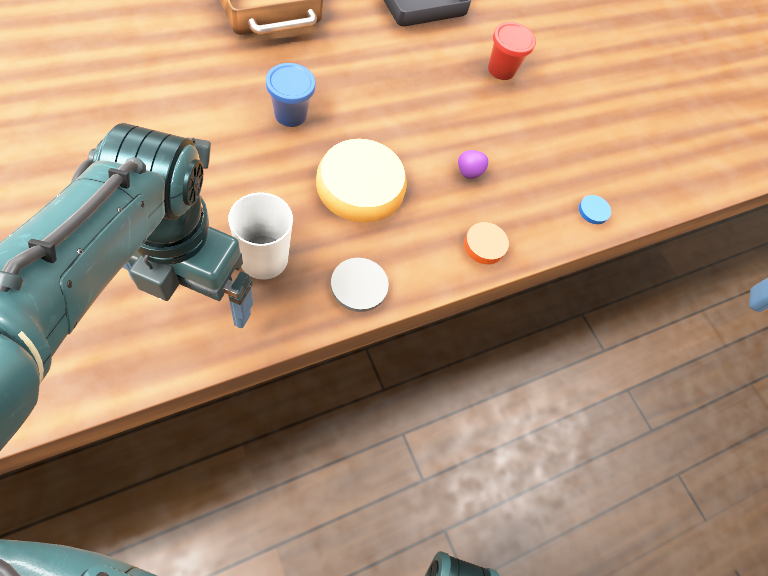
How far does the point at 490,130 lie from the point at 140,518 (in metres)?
1.09

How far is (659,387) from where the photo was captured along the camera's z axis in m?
1.60

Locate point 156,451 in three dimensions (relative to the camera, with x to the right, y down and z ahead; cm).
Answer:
(-52.4, 37.6, 133.0)

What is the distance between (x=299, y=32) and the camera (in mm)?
888

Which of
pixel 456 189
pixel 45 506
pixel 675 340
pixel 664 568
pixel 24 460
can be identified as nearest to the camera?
pixel 24 460

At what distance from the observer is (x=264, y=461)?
53.35 inches

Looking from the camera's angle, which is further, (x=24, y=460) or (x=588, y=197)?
(x=588, y=197)

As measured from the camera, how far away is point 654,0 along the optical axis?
1062 mm

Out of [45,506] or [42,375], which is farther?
[45,506]

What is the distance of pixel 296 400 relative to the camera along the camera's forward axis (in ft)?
4.69

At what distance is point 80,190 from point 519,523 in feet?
4.28

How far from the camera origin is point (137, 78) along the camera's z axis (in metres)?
0.80

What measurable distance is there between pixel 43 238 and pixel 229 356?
355 mm

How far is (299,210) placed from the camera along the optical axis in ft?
2.44

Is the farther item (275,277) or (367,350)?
(367,350)

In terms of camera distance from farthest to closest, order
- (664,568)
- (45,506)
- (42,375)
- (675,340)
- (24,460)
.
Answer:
(675,340)
(664,568)
(45,506)
(24,460)
(42,375)

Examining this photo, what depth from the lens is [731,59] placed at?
1018mm

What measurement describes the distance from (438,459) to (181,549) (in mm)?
613

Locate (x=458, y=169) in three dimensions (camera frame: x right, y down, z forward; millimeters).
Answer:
(105, -167, 814)

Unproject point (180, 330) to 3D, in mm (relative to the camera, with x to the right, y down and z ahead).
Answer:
(-229, 48, 650)

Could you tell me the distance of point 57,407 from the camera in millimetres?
594

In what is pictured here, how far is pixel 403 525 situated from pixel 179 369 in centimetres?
88.6

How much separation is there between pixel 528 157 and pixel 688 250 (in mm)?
1241
